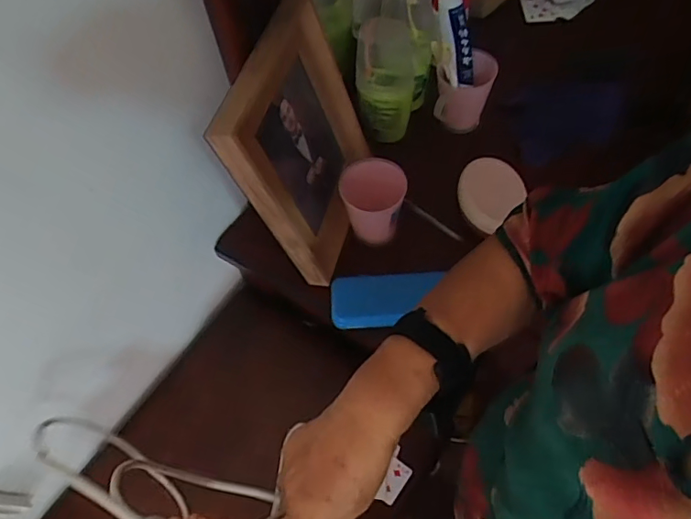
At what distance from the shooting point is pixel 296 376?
40.85 inches

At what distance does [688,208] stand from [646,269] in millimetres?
43

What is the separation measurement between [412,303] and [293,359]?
1.341 feet

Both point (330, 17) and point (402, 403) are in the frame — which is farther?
point (330, 17)

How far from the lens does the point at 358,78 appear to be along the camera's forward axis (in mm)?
856

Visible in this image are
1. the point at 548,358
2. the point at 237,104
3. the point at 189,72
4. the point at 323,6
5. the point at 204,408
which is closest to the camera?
the point at 548,358

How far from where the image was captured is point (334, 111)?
80.7 cm

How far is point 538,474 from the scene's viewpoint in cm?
33.2

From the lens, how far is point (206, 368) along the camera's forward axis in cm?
94.2

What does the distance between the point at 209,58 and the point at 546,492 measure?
1.969 feet

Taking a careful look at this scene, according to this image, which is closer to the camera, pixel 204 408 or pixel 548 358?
pixel 548 358

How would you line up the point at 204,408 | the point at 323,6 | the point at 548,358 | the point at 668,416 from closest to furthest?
1. the point at 668,416
2. the point at 548,358
3. the point at 323,6
4. the point at 204,408

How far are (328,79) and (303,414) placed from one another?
641 mm

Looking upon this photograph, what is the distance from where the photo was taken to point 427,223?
2.669 feet

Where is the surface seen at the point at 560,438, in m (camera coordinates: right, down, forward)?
(0.133, 0.111, 0.324)

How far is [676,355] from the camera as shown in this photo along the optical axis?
26.2 centimetres

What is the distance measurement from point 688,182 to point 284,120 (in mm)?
476

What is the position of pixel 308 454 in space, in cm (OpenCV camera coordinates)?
(-2.9, 15.3, 41.2)

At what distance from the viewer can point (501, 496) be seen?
1.213ft

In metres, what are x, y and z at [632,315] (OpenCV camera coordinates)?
(0.168, 0.033, 0.306)

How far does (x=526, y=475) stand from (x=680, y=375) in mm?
130

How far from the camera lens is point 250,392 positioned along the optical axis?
99.4 cm

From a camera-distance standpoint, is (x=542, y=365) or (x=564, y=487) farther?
(x=542, y=365)
